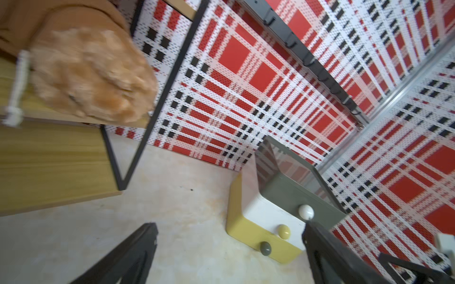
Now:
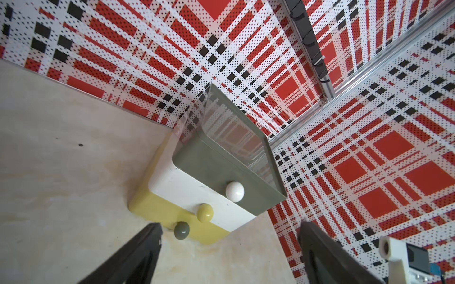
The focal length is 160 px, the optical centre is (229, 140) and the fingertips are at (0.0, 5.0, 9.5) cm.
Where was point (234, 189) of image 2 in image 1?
[305, 210]
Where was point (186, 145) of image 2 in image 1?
[269, 181]
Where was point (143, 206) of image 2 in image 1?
[237, 229]
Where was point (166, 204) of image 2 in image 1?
[254, 227]
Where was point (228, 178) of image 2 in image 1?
[298, 202]
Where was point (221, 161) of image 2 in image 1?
[293, 190]
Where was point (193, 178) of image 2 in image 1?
[274, 204]
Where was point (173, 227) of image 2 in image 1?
[258, 246]
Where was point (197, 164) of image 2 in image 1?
[277, 194]
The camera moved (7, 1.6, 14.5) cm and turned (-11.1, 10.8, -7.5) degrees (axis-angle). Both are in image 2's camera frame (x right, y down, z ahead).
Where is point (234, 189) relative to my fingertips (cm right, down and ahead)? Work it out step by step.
Match in image 1: (305, 210)
Lens distortion: small
With the camera's turn undone = (305, 210) rotated by (11.1, -10.8, 7.5) degrees = (261, 179)
Parallax in x = 261 - 234 = 27 px
Pixels from centre = 261 - 229 = 32 px
Depth = (focal length * move right - pixels from centre * move ahead) / parallax = (160 * 7 - 32 * 14.5) / 27 = (1120 - 464) / 27 = 656 / 27 = 24.3 cm
Right of the camera ~ 0.6 cm
Down from the camera ~ 7.1 cm
From the fingertips = (right, down, depth) - fingertips = (0.6, 7.1, 24.3) - (0.0, 5.0, 9.5) = (0.6, 2.1, 14.8) cm
Would the fingertips close on that exact spot? no
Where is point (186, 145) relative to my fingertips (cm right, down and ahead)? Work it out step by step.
Match in image 1: (269, 181)
Lens distortion: small
With the camera's turn undone = (269, 181) rotated by (11.1, -10.8, 7.5) degrees = (234, 151)
Parallax in x = 234 - 186 = 48 px
Pixels from centre = 234 - 229 = 5 px
Depth = (focal length * move right - pixels from centre * move ahead) / parallax = (160 * 7 - 5 * 14.5) / 48 = (1120 - 72.5) / 48 = 1047.5 / 48 = 21.8 cm
Right of the camera = (x - centre x) * depth / focal length = (186 - 229) * 21.8 / 160 = -5.9 cm
Down from the camera = (y - centre y) * depth / focal length = (145 - 140) * 21.8 / 160 = 0.7 cm
From the fingertips = (right, down, depth) - fingertips = (-5.9, 0.7, 21.8) - (0.0, 5.0, 9.5) = (-5.9, -4.3, 12.3) cm
Would the fingertips close on that exact spot? no
